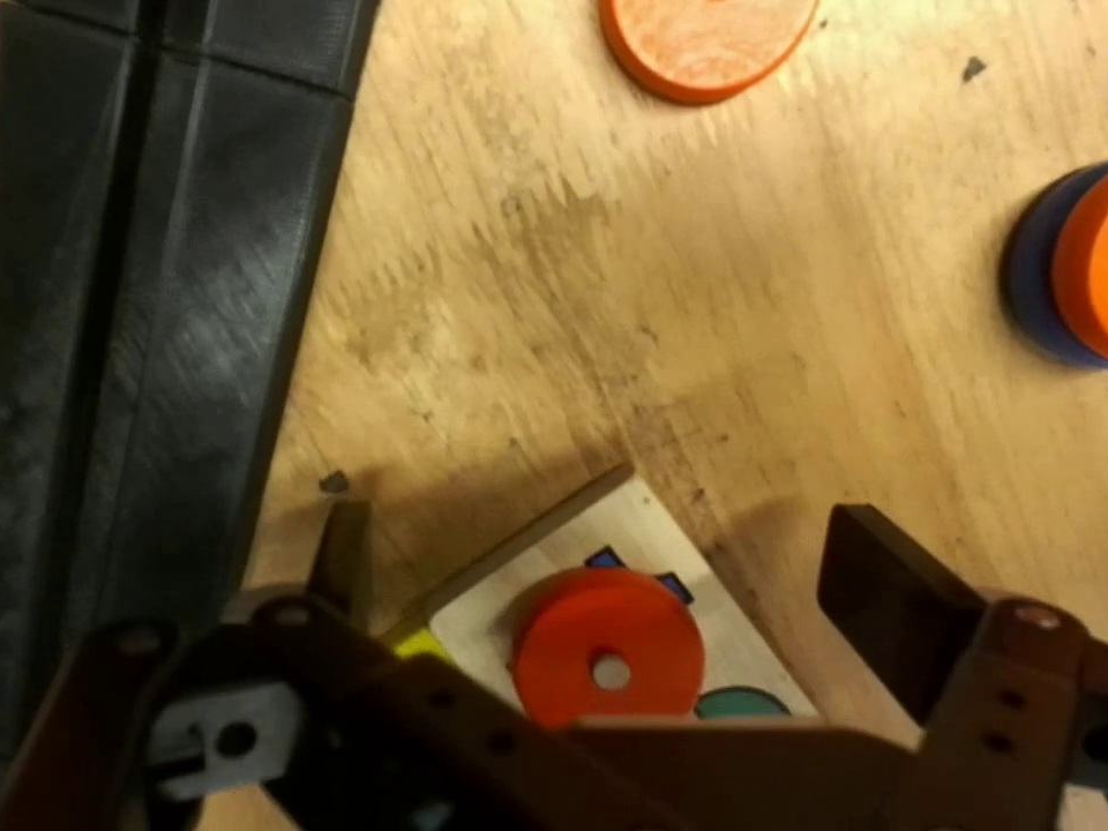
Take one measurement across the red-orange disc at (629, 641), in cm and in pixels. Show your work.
Real span ≈ 3.5 cm
Opposite edges: (515, 653), (699, 635)
Apparent span = √((699 − 515)² + (653 − 635)²) = 185 px
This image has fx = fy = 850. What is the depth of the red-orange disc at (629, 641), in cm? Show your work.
Distance = focal length × real span ÷ apparent span = 850 × 3.5 ÷ 185 = 16.1 cm
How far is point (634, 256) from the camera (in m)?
0.164
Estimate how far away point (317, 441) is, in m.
0.178
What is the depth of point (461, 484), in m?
0.177
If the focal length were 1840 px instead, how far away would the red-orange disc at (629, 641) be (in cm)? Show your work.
Distance = focal length × real span ÷ apparent span = 1840 × 3.5 ÷ 185 = 34.8 cm
